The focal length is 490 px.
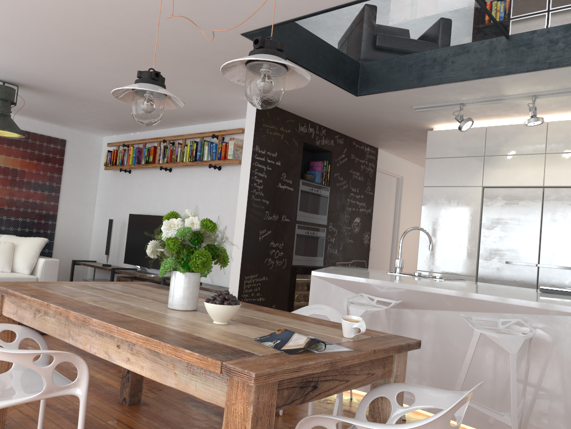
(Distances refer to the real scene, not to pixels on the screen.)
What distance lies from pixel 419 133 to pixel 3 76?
4584 mm

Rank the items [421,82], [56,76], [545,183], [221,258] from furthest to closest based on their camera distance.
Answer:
[56,76], [545,183], [421,82], [221,258]

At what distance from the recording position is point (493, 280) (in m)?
4.85

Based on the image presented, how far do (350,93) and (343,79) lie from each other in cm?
18

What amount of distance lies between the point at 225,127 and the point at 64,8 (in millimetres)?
2919

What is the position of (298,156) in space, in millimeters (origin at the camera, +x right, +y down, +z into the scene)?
(142, -658, 5585)

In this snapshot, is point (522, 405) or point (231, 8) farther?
point (231, 8)

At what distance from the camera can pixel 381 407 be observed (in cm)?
192

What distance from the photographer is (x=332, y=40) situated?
418 cm

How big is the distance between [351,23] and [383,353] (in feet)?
9.44

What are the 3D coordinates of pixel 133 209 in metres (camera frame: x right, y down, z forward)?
(-2.24, -0.07, 7.28)

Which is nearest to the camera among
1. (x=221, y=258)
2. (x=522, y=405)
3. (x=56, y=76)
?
(x=221, y=258)

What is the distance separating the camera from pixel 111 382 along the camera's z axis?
3.42 m

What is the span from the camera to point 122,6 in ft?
10.6

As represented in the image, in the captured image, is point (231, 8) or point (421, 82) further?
point (421, 82)

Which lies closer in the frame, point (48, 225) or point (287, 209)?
point (287, 209)

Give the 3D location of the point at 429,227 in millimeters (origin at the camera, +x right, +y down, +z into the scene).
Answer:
(1544, 141, 5318)

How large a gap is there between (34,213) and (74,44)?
13.3ft

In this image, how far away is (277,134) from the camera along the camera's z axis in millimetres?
5306

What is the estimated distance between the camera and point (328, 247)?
6.10 m

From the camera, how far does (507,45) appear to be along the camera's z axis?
12.4ft

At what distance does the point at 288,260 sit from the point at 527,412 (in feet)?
10.1

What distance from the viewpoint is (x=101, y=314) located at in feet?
6.17
